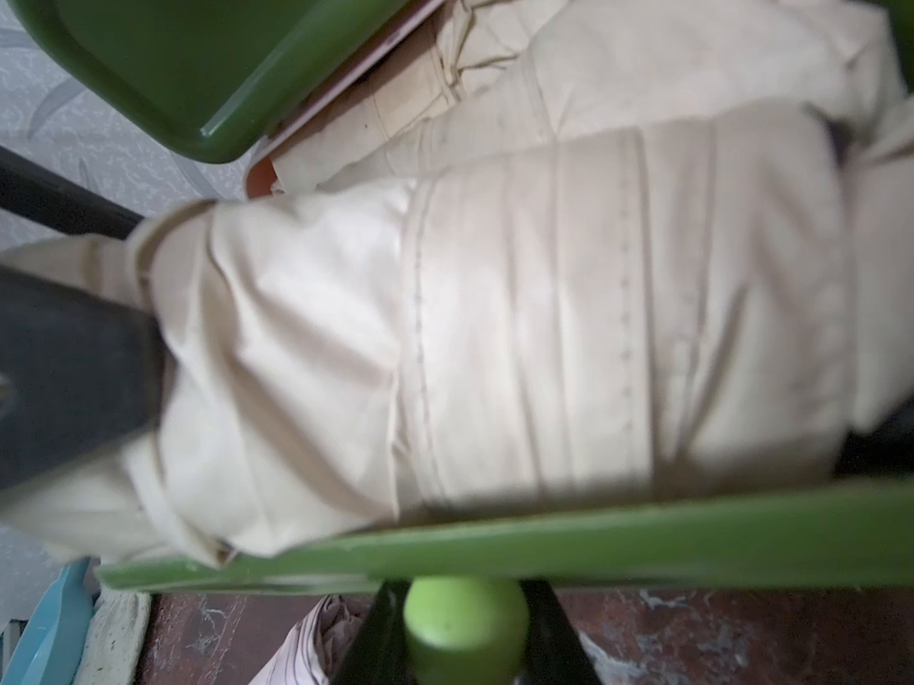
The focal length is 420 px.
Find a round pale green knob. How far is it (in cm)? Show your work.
Pixel: (465, 616)
Endpoints: (407, 640), (524, 646)
Size in the image = √((524 − 407)² + (646 − 640)²) = 117 px
True size ≈ 2.0 cm
Depth = focal length × true size / size in the image = 420 × 2.0 / 117 = 7.2 cm
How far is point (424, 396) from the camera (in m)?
0.06
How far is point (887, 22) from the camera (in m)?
0.06
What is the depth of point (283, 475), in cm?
6.6
